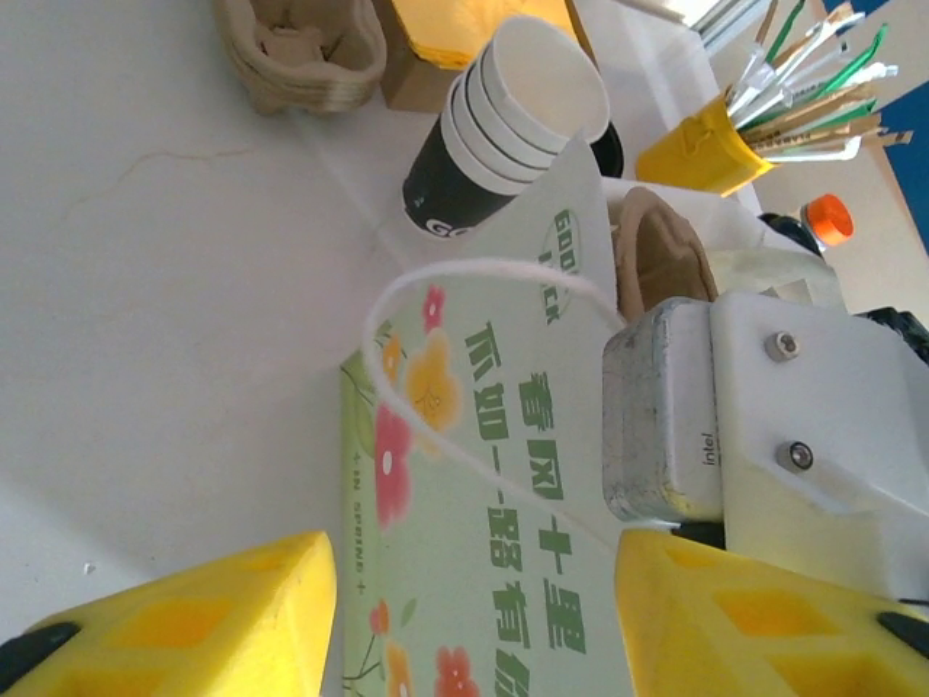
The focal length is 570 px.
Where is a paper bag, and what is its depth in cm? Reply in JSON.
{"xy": [472, 591], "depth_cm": 21.4}
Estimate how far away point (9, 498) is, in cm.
28.0
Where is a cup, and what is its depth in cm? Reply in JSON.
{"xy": [543, 86], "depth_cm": 33.1}
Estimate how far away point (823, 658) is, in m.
0.057
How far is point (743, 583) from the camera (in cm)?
7.1
